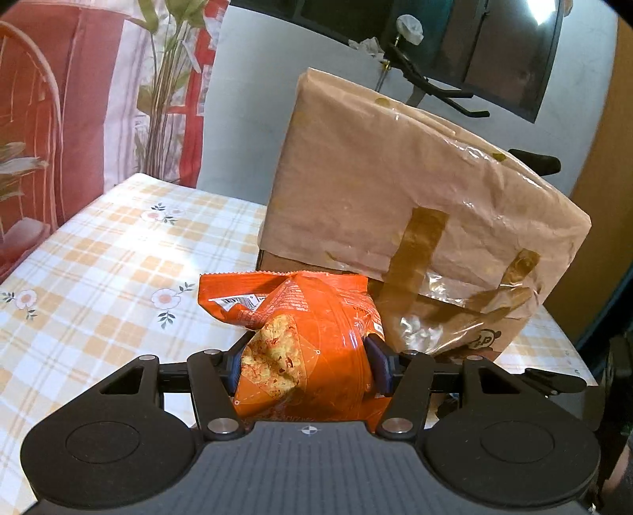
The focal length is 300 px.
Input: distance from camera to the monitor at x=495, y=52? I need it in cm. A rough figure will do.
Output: about 100 cm
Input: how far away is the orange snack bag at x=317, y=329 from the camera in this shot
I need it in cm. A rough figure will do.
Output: about 12 cm
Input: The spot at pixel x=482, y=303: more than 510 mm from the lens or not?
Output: nope
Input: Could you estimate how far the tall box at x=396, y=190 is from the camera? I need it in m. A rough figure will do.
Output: about 0.18 m
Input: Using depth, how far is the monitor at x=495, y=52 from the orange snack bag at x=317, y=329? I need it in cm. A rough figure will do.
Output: about 177 cm
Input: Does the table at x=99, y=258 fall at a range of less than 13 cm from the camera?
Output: nope
